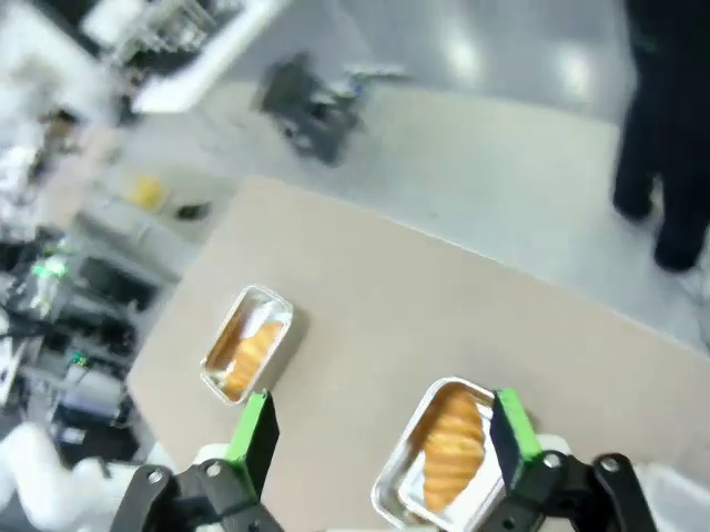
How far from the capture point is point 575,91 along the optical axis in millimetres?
1587

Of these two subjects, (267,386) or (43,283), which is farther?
(43,283)

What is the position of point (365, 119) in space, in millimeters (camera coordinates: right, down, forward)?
(61, -893, 2189)

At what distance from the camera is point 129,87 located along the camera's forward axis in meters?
4.193

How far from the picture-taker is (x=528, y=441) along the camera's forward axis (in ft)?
0.364

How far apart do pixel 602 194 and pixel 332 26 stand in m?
2.600

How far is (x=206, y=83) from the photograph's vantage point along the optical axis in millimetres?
1318

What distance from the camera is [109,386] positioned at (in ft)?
6.770

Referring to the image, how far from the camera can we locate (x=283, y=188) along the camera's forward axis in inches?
31.50

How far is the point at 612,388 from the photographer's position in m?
0.389

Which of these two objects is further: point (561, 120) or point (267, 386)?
point (561, 120)

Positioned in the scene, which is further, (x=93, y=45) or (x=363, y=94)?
(x=93, y=45)

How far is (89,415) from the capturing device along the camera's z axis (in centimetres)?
199.1

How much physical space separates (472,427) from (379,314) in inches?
8.56

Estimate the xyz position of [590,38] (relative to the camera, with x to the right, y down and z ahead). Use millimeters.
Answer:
(1283, -1289, 1645)

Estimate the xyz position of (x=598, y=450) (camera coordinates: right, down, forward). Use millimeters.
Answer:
(278, 200, 368)

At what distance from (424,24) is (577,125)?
1.402 meters

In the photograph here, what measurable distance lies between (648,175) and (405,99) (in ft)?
4.760

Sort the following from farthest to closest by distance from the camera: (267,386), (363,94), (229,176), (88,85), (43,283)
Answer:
(88,85) → (229,176) → (363,94) → (43,283) → (267,386)

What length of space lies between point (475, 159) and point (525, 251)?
0.530 m

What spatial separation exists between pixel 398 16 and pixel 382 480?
298.9 cm

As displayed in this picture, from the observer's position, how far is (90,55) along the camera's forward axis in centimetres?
385.0

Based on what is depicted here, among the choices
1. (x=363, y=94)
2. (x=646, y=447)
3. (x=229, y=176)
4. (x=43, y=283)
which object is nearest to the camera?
(x=646, y=447)
